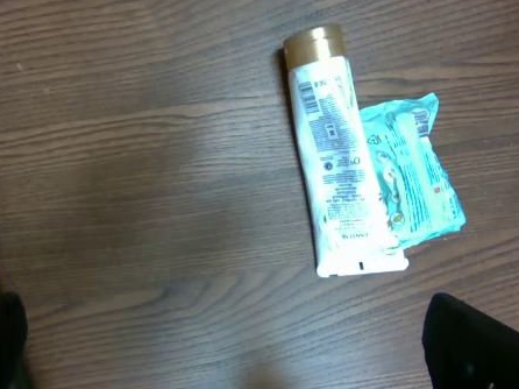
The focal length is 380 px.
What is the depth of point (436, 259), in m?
0.35
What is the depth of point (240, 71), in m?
0.34
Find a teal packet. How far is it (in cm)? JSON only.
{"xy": [419, 196], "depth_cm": 31.9}
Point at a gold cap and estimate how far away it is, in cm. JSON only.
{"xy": [313, 44], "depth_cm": 29.3}
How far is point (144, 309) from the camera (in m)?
0.35
